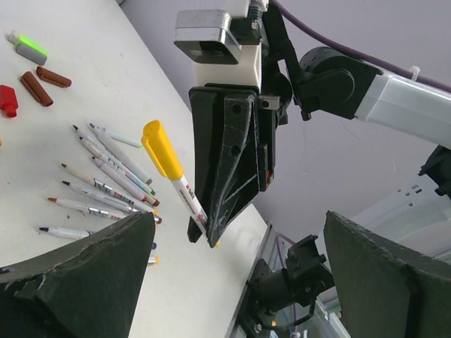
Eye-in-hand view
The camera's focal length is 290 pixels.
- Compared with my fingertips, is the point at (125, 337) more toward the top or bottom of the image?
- The point at (125, 337) is nearer the bottom of the image than the fingertips.
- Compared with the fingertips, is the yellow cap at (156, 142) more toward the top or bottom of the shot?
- The yellow cap at (156, 142) is closer to the top edge than the fingertips.
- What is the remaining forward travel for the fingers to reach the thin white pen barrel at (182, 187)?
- Looks like 4.0 cm.
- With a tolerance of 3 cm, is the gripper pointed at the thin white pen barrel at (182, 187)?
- no
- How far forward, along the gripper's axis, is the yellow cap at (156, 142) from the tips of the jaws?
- It's 3.9 cm.
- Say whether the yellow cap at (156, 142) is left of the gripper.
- yes
